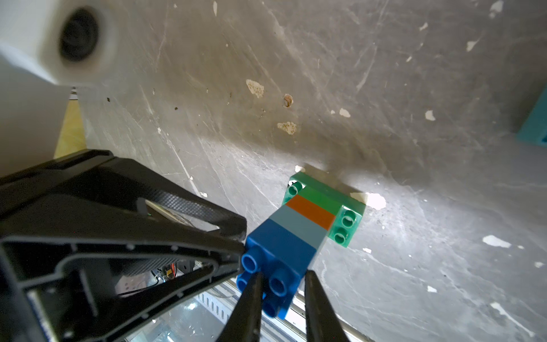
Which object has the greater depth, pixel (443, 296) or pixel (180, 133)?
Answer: pixel (180, 133)
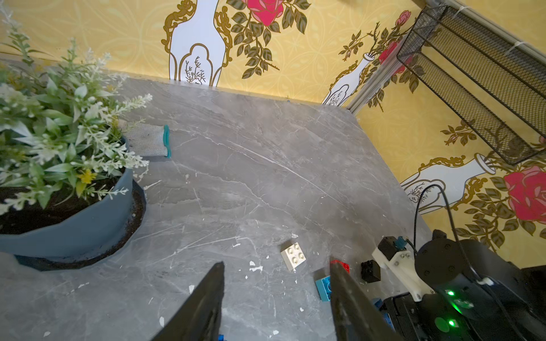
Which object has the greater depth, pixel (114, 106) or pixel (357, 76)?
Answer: pixel (357, 76)
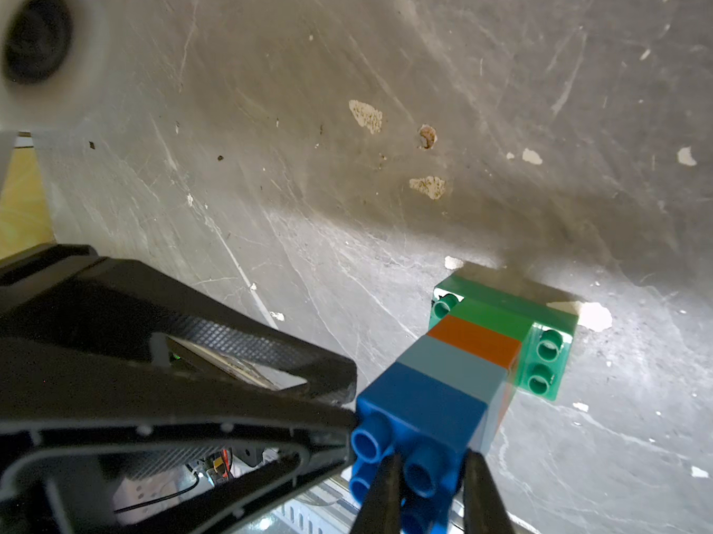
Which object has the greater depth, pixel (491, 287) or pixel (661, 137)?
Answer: pixel (491, 287)
